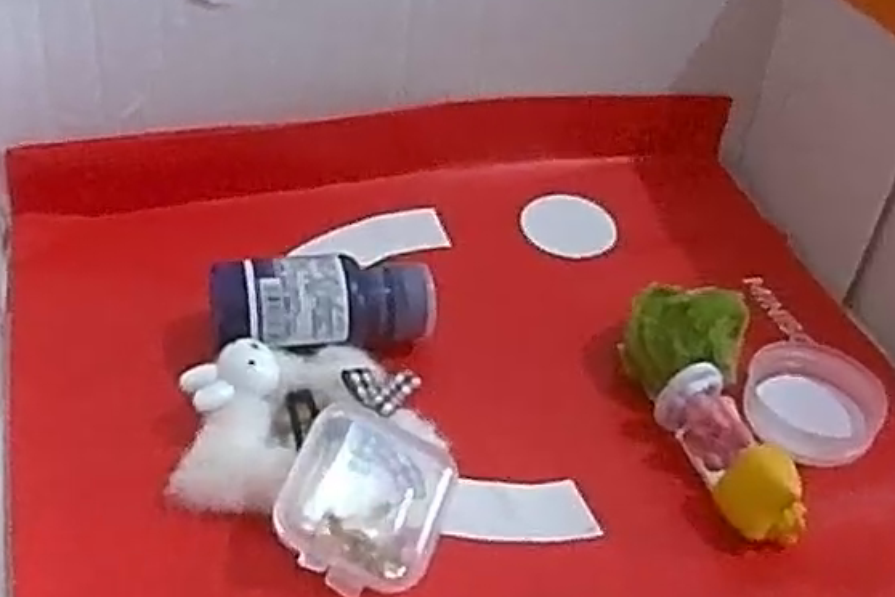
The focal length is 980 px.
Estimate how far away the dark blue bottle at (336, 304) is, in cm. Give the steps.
Actual span ≈ 5.9 cm
Edges: (209, 304), (435, 304)
Apparent span = 435 - 209 = 226 px
Distance from the camera = focal length · actual span / apparent span = 980 · 5.9 / 226 = 25.6 cm
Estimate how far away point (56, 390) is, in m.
0.25
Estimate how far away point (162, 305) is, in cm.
27.5
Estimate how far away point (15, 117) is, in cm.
27.6
